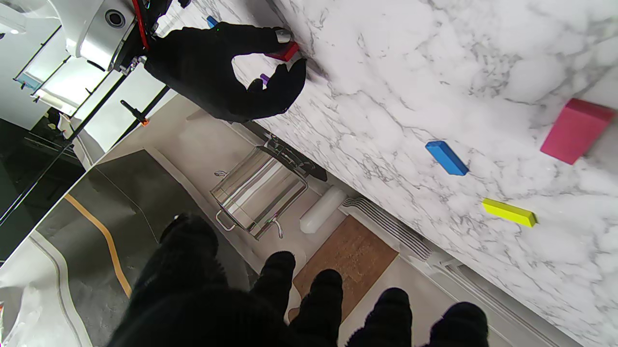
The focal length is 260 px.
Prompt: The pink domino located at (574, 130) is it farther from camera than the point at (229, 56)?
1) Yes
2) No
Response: 2

